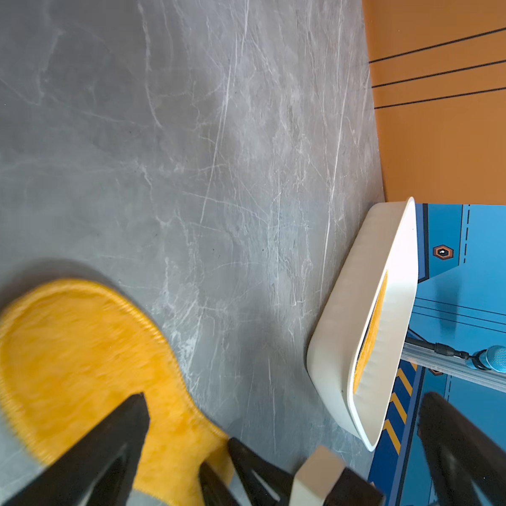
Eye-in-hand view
| forward gap from the gripper tips along the gripper's pointing direction to the fuzzy orange insole at pixel 79,352 | 50 millimetres |
| lateral gap from the gripper to the fuzzy orange insole at pixel 79,352 | Left 111 millimetres |
